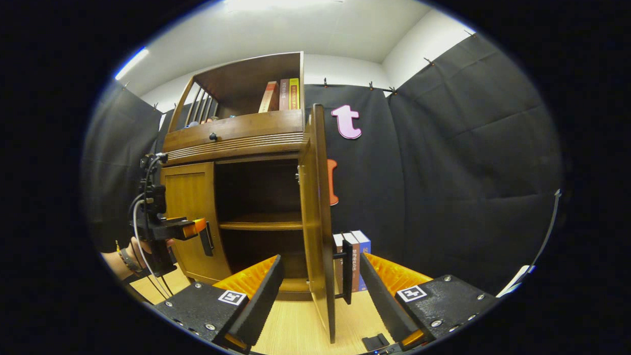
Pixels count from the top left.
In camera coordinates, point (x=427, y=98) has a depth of 0.78 m.
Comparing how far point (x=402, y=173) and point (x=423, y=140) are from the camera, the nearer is point (x=423, y=140).
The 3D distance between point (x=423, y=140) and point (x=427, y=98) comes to 0.34 m.
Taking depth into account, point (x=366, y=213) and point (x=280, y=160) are 0.76 m apart.
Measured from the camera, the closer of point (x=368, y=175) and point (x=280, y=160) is point (x=280, y=160).
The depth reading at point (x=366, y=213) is 1.02 m.
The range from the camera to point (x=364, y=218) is 1.02 m.
